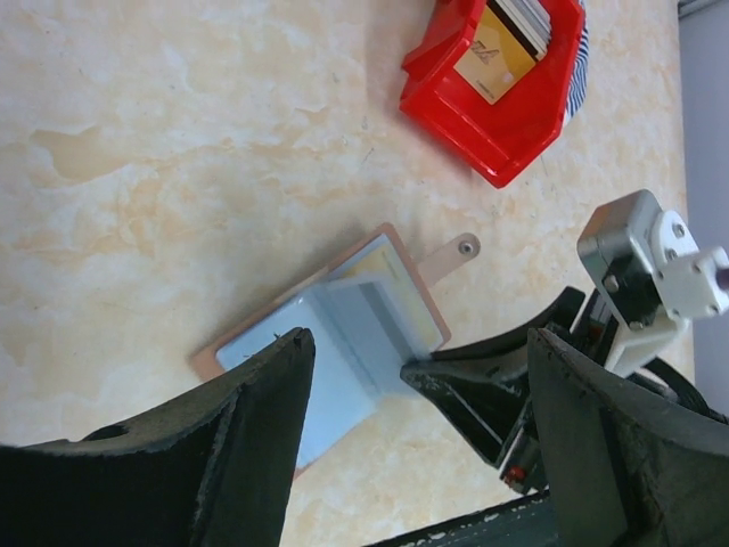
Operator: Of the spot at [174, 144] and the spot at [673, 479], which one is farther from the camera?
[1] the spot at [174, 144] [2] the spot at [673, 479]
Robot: [1] the spot at [174, 144]
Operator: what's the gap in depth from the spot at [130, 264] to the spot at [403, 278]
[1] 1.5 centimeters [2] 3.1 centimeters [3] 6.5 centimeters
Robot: [3] 6.5 centimeters
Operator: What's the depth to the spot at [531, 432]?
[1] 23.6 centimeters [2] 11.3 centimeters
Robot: [1] 23.6 centimeters
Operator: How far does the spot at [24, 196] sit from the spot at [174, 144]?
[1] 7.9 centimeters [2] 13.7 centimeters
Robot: [1] 7.9 centimeters
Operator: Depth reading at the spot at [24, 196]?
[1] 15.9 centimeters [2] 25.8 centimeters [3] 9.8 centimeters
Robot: [2] 25.8 centimeters
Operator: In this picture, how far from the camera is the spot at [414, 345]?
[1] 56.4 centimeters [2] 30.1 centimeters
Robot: [2] 30.1 centimeters
